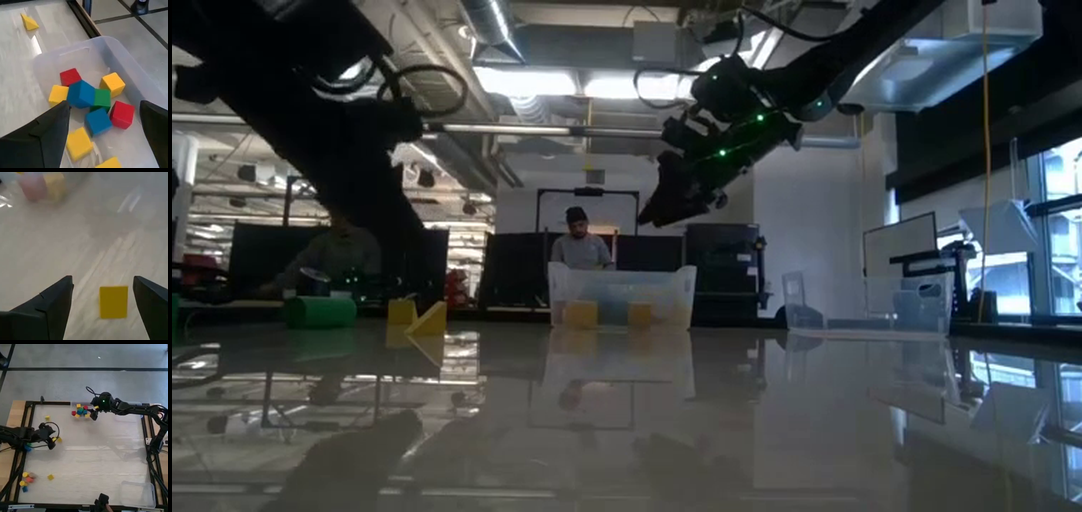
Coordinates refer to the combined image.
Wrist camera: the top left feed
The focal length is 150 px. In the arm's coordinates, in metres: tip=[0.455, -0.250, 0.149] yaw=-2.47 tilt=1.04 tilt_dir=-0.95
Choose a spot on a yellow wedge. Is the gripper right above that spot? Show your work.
Yellow wedge: at (29, 21)
Spot straight below the gripper: (89, 154)
Offset right in the image ≈ -0.146 m
Offset up in the image ≈ 0.286 m
Image right, in the arm's axes = (cos(yaw), sin(yaw)) = (cos(-2.47), sin(-2.47)) = (-0.783, -0.622)
Image up, in the arm's axes = (-sin(yaw), cos(yaw)) = (0.622, -0.783)
Move = offset right · image right + offset up · image up = -0.146 · (-0.783, -0.622) + 0.286 · (0.622, -0.783) = (0.292, -0.133) m
Target = tip + move = (0.455, -0.250) + (0.292, -0.133) = (0.747, -0.383) m
Distance to move = √(0.292² + (-0.133)²) = 0.321 m
Lined up (within 0.02 m)? 0.321 ≥ 0.02, so no
